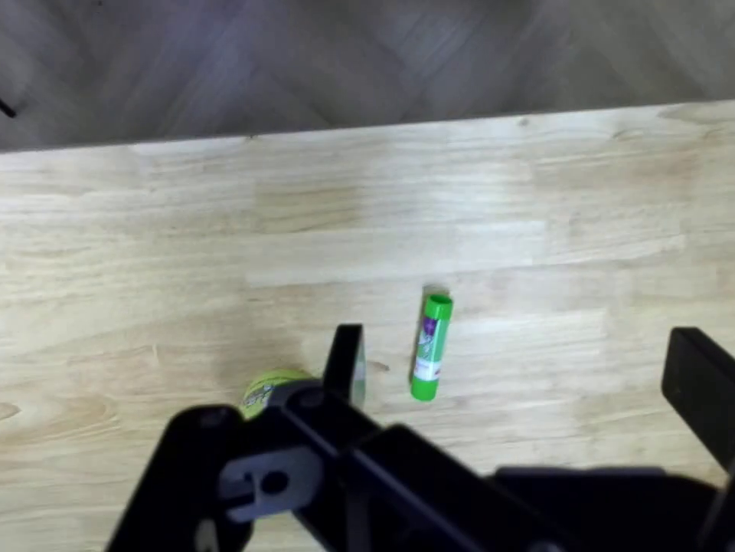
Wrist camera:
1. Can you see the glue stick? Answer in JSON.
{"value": true}
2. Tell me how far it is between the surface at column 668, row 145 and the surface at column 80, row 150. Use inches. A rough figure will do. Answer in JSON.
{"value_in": 20}
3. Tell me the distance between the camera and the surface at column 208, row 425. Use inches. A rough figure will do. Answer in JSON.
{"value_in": 4}
